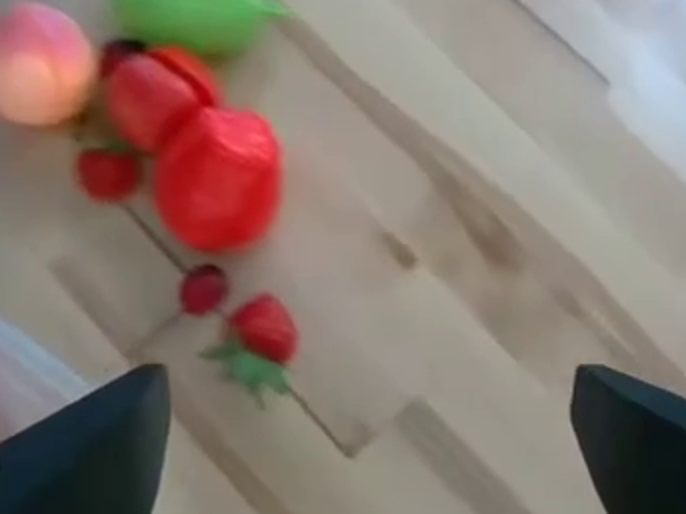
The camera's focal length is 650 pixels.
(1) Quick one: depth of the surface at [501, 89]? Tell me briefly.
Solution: Depth: 34.2 cm.
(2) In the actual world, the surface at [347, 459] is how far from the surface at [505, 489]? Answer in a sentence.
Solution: The distance is about 7.2 cm.
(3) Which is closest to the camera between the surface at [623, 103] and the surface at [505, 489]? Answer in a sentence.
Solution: The surface at [505, 489] is closer to the camera.
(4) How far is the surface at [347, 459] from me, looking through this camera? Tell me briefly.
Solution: About 28.4 cm.
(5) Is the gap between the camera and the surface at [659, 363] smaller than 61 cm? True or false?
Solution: true
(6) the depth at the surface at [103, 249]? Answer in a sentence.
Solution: That's 30.0 cm.
